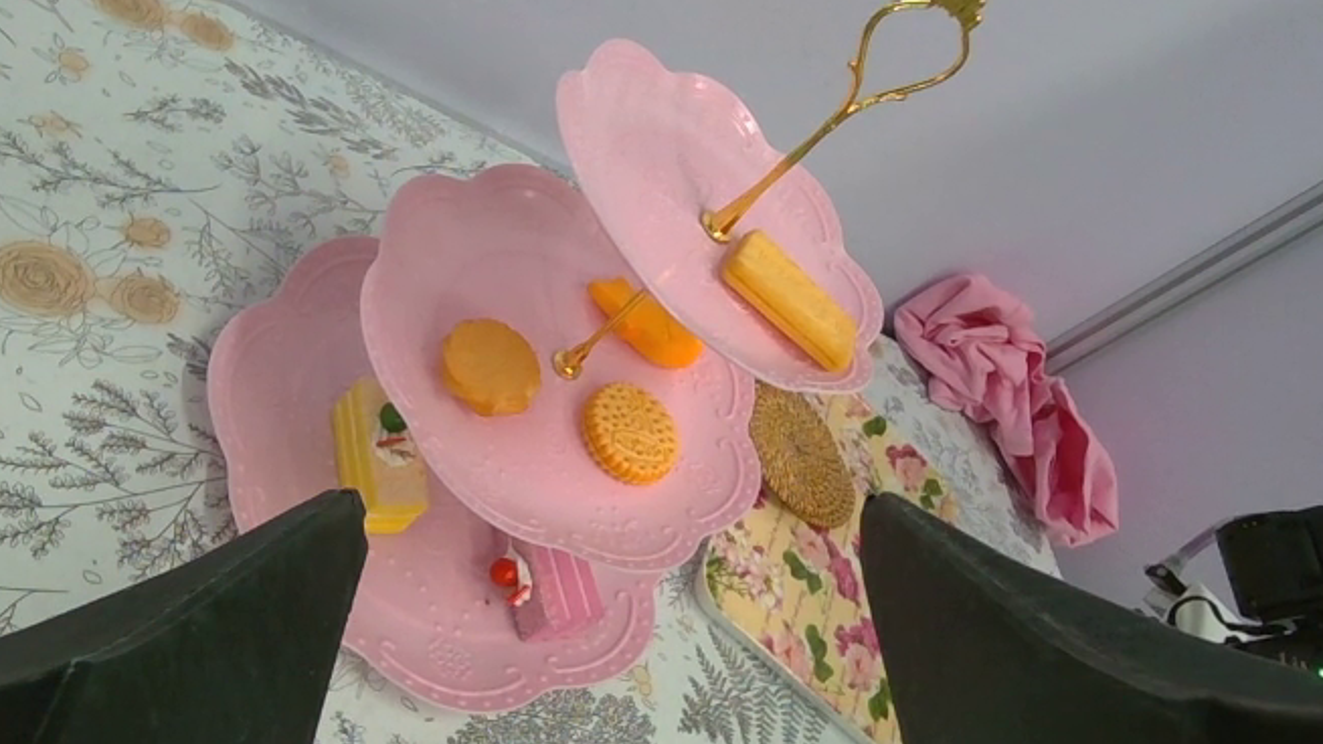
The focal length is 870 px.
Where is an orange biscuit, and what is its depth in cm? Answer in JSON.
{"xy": [630, 433], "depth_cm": 37.5}
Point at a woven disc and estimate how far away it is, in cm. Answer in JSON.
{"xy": [808, 480], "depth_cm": 62.3}
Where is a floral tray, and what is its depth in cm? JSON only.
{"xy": [779, 589], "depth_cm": 56.1}
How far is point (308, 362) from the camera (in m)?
0.42
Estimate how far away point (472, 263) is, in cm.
37.7
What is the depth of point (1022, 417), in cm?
85.9
